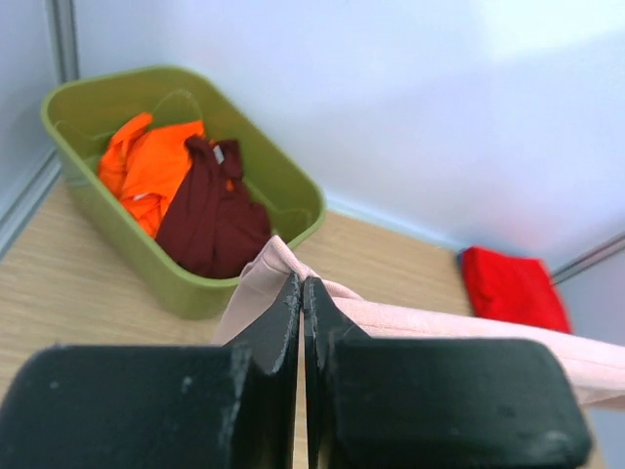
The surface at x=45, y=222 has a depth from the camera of 58 cm.
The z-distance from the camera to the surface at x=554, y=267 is 100 cm.
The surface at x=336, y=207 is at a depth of 85 cm.
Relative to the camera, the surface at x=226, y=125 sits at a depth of 68 cm.
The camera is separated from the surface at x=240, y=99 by 68 cm.
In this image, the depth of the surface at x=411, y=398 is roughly 3 cm.
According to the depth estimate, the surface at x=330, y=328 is 9 cm from the camera.
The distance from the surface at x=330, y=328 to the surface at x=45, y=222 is 64 cm.
